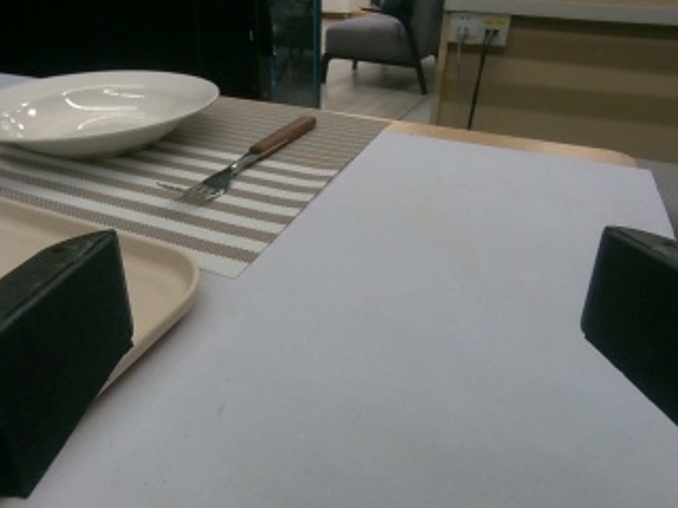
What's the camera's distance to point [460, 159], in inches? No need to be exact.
15 in

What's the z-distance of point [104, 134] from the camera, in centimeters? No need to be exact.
33 cm

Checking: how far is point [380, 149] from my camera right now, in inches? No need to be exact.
16 in

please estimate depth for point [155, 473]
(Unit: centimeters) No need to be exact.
15 cm

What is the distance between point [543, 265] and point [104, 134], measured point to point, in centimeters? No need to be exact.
31 cm

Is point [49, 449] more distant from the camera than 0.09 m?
no

